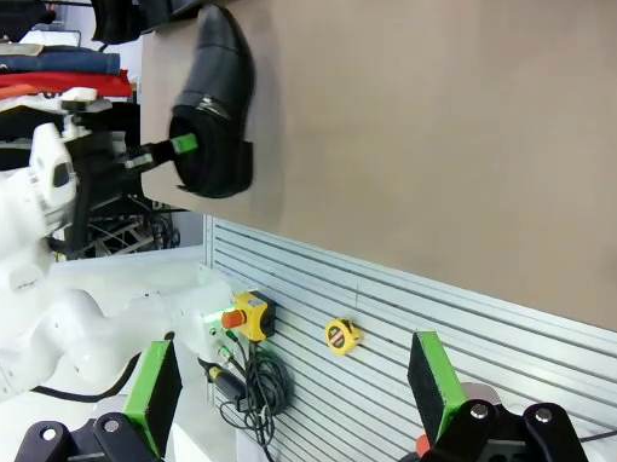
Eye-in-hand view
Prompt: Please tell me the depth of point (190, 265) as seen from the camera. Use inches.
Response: ~87.6 inches

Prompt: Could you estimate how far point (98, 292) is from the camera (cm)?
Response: ~189.8 centimetres

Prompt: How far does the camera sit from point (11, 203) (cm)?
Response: ~41.6 centimetres

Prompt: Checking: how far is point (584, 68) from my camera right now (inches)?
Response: ~11.7 inches

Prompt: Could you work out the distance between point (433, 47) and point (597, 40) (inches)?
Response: ~6.7 inches

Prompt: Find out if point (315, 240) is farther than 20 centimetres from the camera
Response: yes

